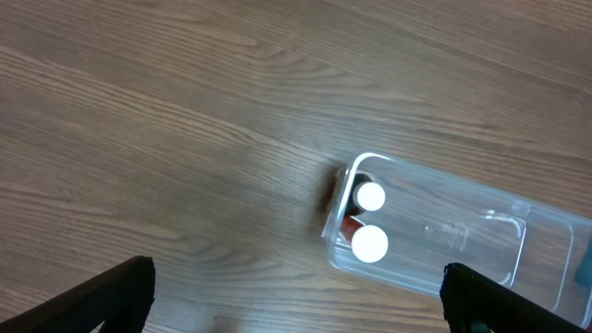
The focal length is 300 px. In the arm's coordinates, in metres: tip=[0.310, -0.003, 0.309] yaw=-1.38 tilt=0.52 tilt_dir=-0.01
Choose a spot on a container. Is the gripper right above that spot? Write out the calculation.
Container: at (450, 220)
Going straight down, the gripper lands at: (270, 203)
Gap right in the image ≈ 0.263 m
Gap up in the image ≈ -0.024 m
Image right, in the arm's axes = (cos(yaw), sin(yaw)) = (cos(-1.38), sin(-1.38)) = (0.190, -0.982)
Image up, in the arm's axes = (-sin(yaw), cos(yaw)) = (0.982, 0.190)
Move = gap right × image right + gap up × image up = 0.263 × (0.190, -0.982) + (-0.024) × (0.982, 0.190) = (0.026, -0.263) m
Goal = tip + move = (0.310, -0.003) + (0.026, -0.263) = (0.336, -0.266) m
Distance to move = √(0.026² + (-0.263)²) = 0.264 m
Lined up (within 0.02 m)? 0.264 ≥ 0.02, so no
